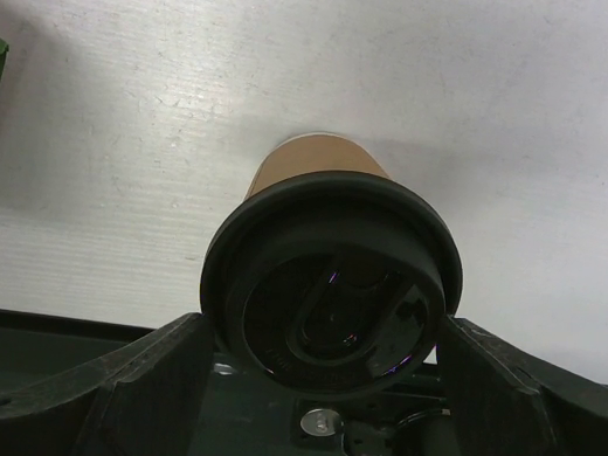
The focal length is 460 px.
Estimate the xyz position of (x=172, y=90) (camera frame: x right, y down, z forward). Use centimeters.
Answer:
(-5.9, -6.2, 21.1)

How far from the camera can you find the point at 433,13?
0.193 m

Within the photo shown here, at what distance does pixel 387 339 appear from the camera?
140mm

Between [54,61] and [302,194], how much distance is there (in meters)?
0.145

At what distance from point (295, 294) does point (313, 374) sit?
0.031 m

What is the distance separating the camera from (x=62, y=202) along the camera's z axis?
241 mm

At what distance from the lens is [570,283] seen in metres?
0.264

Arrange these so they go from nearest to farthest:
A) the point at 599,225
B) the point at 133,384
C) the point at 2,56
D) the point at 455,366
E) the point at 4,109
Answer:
the point at 133,384 → the point at 455,366 → the point at 2,56 → the point at 4,109 → the point at 599,225

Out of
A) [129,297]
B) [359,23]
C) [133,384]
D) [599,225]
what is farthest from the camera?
[129,297]

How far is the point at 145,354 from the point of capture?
0.321 feet

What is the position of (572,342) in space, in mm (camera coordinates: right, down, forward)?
(175, 74, 288)

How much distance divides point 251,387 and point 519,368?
24.8 cm

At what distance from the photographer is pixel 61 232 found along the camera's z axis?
0.821ft

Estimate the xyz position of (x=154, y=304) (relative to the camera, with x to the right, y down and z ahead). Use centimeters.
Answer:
(-8.8, 4.5, 27.5)

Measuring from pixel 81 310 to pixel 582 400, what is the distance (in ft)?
0.901

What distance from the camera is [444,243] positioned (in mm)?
140

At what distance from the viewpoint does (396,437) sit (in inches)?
11.50

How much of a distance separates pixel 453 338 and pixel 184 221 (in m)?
0.164

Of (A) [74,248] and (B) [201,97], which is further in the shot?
(A) [74,248]

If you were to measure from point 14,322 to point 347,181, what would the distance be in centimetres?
25.1

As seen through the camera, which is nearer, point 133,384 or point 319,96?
point 133,384

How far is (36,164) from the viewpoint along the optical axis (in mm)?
230

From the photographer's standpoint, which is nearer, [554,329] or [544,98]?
[544,98]
